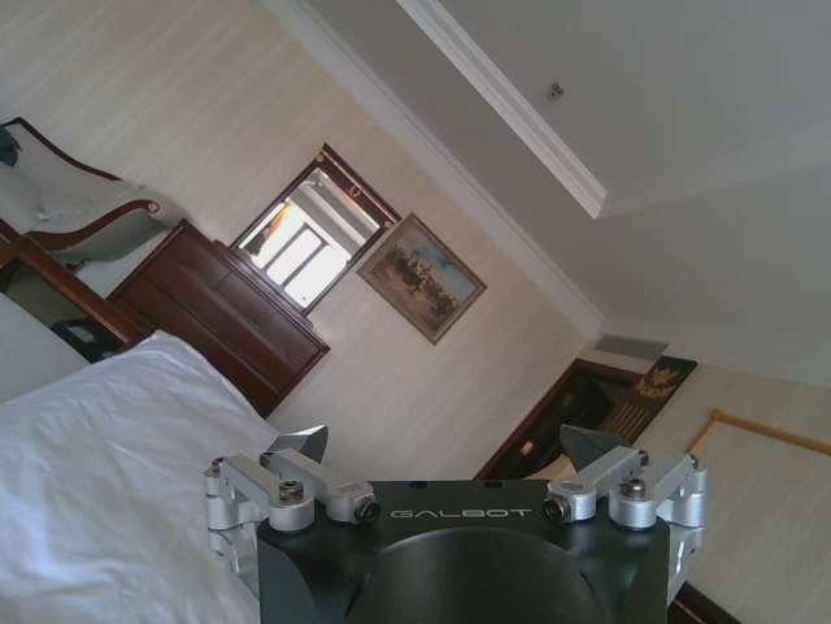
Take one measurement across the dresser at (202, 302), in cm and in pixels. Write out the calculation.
Physical size ≈ 113.7 cm
Edges: (150, 255), (294, 385)
Apparent size = √((294 − 150)² + (385 − 255)²) = 194 px
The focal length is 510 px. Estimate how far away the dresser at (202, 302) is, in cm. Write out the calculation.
Distance = focal length × physical size ÷ apparent size = 510 × 113.7 ÷ 194 = 298.9 cm
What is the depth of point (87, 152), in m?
3.24
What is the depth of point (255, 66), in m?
3.44
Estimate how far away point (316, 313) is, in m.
3.63
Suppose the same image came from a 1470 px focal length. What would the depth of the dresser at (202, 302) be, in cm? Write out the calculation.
Distance = focal length × physical size ÷ apparent size = 1470 × 113.7 ÷ 194 = 861.5 cm
